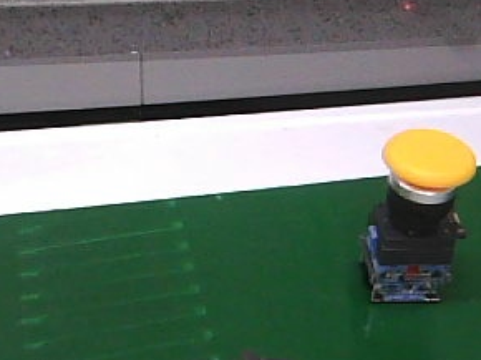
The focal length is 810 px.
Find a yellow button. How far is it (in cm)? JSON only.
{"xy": [427, 158], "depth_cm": 33.1}
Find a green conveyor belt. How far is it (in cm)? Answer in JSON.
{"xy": [7, 340], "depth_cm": 34.5}
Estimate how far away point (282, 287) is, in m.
0.38
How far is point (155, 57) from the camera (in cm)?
57.7
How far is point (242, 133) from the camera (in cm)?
59.3
